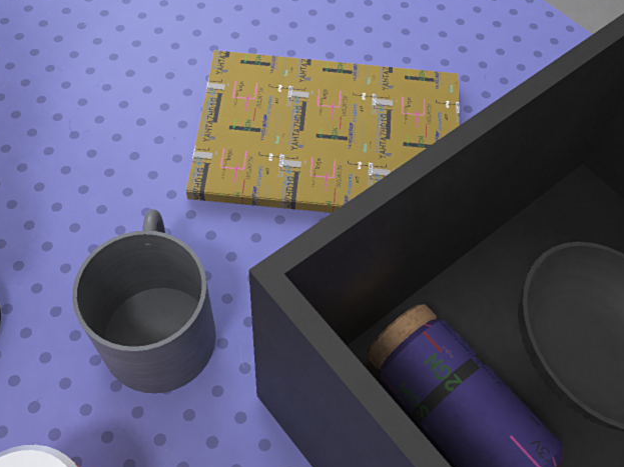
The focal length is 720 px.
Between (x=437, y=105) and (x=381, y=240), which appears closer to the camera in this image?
(x=381, y=240)

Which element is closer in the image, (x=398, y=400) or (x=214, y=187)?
(x=398, y=400)

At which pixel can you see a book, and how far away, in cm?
[312, 128], 65.7 cm

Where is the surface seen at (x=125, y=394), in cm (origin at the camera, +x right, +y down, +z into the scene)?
(-14.1, 12.2, 54.4)

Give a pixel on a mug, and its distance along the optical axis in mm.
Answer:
(146, 308), 574 mm

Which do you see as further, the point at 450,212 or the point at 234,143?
the point at 234,143

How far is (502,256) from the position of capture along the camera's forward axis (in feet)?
2.015

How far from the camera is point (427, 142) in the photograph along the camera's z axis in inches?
25.83

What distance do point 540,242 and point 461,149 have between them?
10.16 inches

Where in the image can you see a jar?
(461, 398)

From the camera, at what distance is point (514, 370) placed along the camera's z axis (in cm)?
56.5

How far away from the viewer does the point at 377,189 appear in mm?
383

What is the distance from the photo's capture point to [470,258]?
61.2 centimetres

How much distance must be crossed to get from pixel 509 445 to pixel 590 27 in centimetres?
188.7

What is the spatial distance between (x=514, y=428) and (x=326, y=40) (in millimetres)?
429

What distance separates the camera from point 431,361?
49.8 cm

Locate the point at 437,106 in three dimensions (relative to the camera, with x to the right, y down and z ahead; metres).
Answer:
(0.118, -0.120, 0.677)

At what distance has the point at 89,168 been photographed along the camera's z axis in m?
0.641

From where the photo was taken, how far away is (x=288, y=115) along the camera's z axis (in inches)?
26.11

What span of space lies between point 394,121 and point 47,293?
13.34 inches
